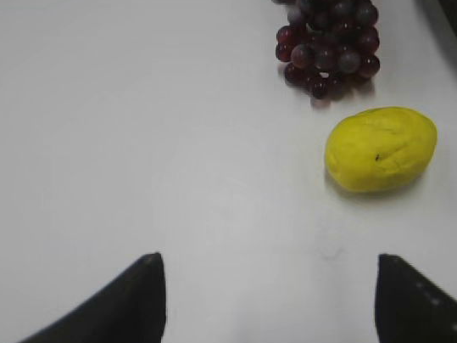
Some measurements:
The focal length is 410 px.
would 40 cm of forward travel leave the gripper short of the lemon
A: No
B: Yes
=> A
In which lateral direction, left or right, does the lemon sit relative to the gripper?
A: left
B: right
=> B
